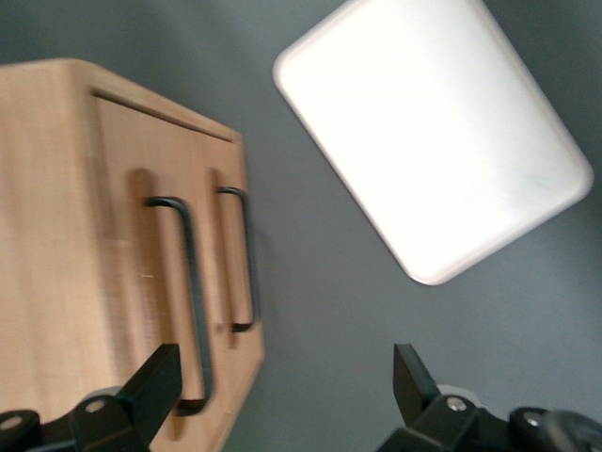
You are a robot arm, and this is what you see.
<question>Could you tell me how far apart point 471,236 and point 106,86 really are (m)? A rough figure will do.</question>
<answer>0.47 m.</answer>
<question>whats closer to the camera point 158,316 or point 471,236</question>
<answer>Point 158,316.</answer>
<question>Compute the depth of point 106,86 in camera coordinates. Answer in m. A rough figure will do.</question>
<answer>0.24 m.</answer>
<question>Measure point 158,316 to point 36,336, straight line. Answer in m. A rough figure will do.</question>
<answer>0.08 m.</answer>
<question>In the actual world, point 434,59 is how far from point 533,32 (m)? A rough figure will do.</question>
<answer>0.13 m.</answer>
